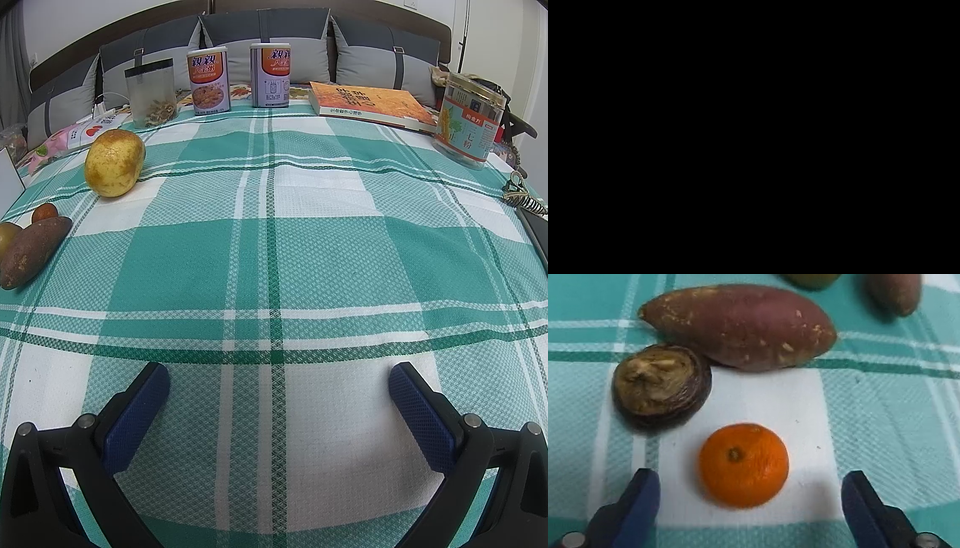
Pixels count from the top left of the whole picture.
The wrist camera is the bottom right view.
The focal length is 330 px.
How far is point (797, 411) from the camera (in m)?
0.151
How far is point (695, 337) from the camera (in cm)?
14.3
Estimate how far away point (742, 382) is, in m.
0.156
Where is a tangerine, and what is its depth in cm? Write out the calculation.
Location: (743, 466)
Edge pixels: (695, 465), (789, 465)
Span in pixels = 789 - 695 = 94 px
Real span ≈ 3.4 cm
Depth = focal length · real span / span in pixels = 330 · 3.4 / 94 = 11.9 cm
